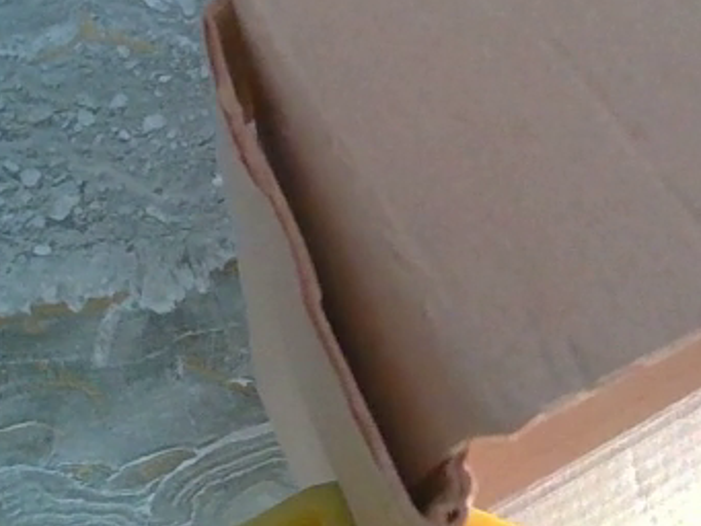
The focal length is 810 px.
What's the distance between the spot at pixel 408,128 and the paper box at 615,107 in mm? 17
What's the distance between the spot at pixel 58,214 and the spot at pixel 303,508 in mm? 89
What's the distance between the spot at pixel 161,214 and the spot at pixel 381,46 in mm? 103
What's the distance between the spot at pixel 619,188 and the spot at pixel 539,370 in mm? 16
